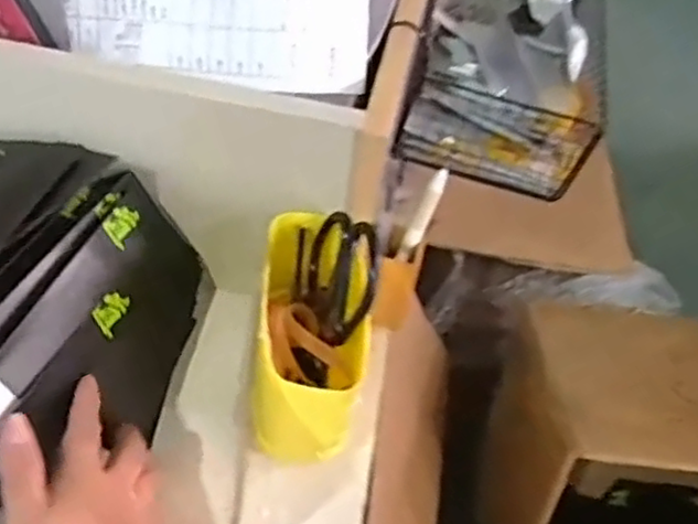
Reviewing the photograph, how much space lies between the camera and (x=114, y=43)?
0.520 metres

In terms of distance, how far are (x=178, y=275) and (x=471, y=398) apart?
54.3 centimetres

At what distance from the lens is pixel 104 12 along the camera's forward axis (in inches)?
20.27

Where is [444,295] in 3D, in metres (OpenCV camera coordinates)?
(0.115, 0.041, 0.958)

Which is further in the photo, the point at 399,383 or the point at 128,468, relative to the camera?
the point at 399,383

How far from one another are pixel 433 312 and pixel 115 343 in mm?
532

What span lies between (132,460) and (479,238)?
27.40 inches

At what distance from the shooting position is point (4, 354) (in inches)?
17.09

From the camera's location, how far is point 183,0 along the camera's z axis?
19.51 inches

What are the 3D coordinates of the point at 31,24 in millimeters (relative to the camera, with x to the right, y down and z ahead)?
(-215, -161, 493)

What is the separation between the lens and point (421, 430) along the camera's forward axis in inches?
32.41

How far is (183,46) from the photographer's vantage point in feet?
1.656

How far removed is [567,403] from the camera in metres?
0.801

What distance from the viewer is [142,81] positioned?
20.82 inches

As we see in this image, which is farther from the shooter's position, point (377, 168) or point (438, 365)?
point (438, 365)

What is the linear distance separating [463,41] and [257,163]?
0.244 metres

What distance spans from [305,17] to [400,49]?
73 millimetres

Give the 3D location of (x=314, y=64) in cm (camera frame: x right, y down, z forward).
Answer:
(-2.4, -13.1, 50.5)

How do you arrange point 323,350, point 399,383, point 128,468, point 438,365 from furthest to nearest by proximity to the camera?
point 438,365 > point 399,383 > point 323,350 > point 128,468

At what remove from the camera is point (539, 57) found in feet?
2.315

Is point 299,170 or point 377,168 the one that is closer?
point 377,168

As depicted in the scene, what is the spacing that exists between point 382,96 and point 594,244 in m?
0.594

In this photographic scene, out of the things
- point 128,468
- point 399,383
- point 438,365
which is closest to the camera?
point 128,468
